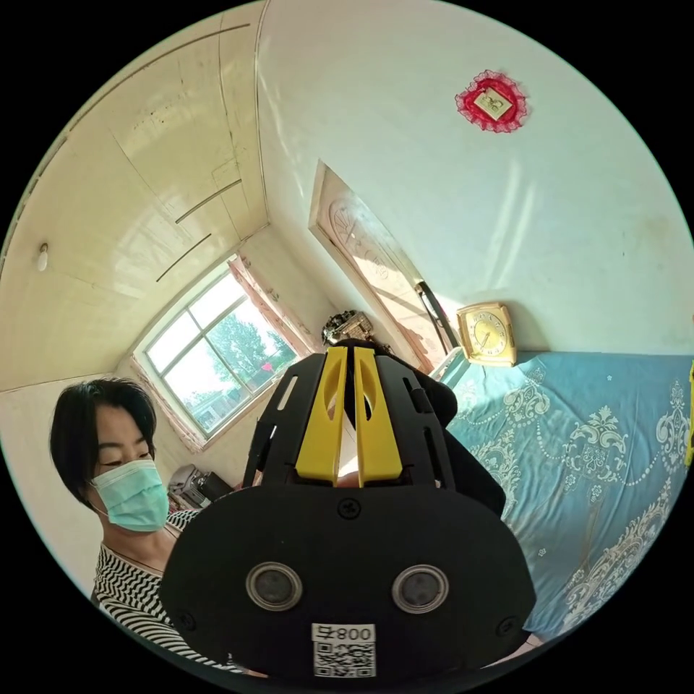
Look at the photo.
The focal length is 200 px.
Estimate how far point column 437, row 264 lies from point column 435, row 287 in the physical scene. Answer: Just about 7.5in.
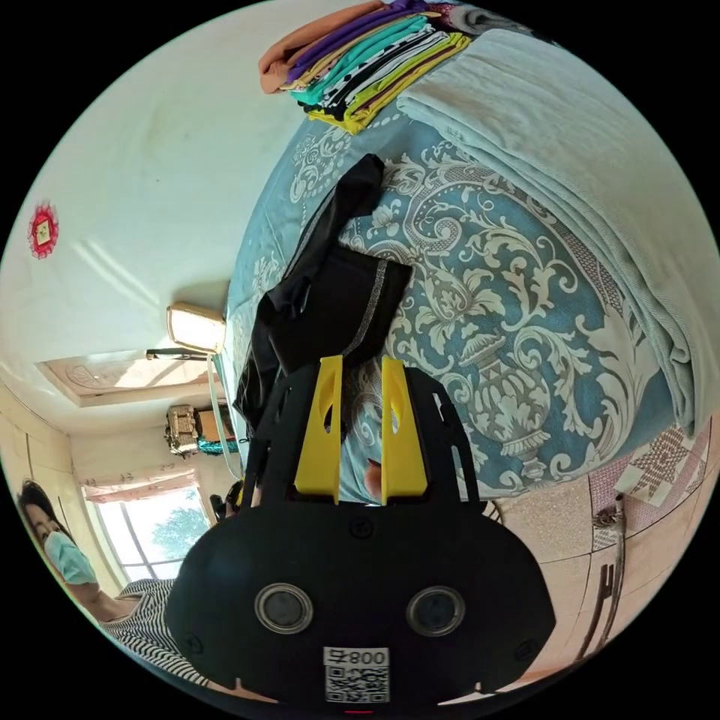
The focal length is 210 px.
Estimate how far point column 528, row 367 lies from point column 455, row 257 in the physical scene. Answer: Just about 5.0in.
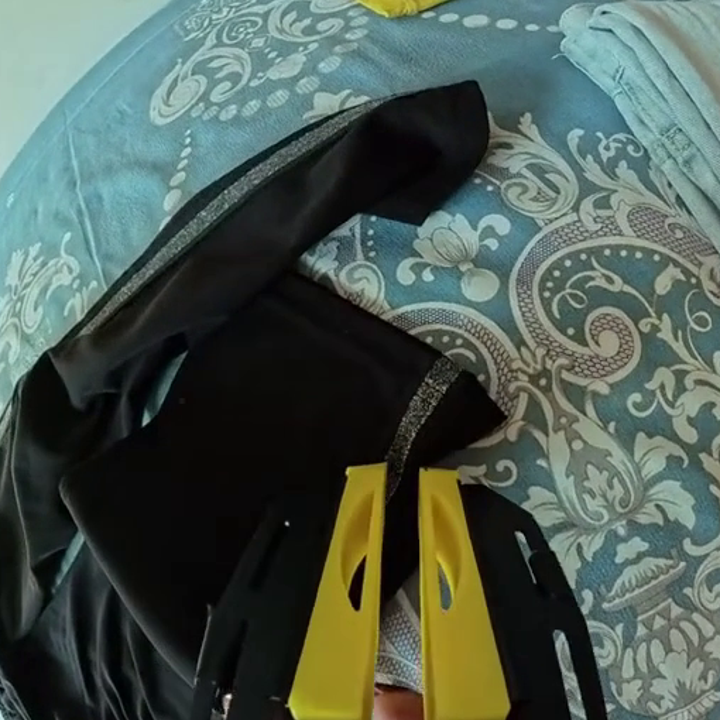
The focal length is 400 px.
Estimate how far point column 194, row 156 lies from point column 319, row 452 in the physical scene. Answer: Just about 11.4in.
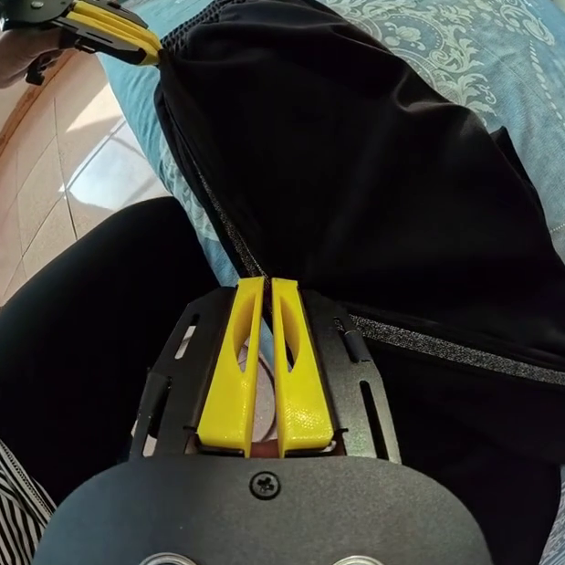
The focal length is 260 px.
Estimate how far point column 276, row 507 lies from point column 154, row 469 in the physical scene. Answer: Just about 1.1in.
